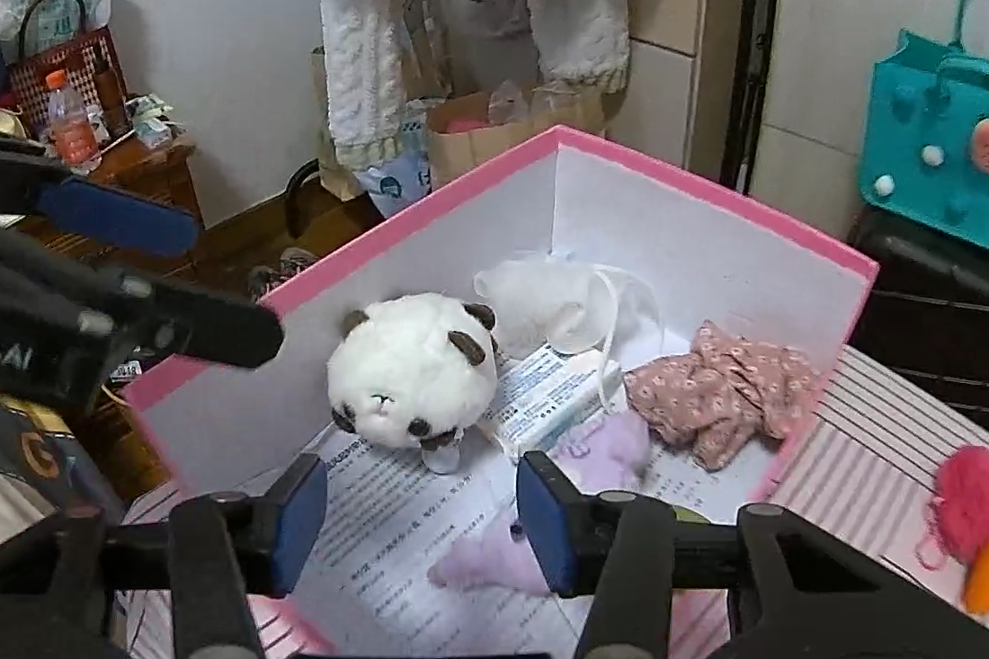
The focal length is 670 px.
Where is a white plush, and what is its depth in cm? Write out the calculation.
Position in the image: (405, 381)
Edge pixels: (328, 378), (495, 365)
Apparent size = sqrt((495 - 328)^2 + (378 - 365)^2) = 168 px
Real size ≈ 7.7 cm
Depth = focal length * real size / apparent size = 670 * 7.7 / 168 = 30.7 cm
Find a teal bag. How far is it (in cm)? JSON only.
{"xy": [975, 150], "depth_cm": 55.4}
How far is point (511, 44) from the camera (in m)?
1.359
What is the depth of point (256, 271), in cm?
153.3
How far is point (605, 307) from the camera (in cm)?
36.3
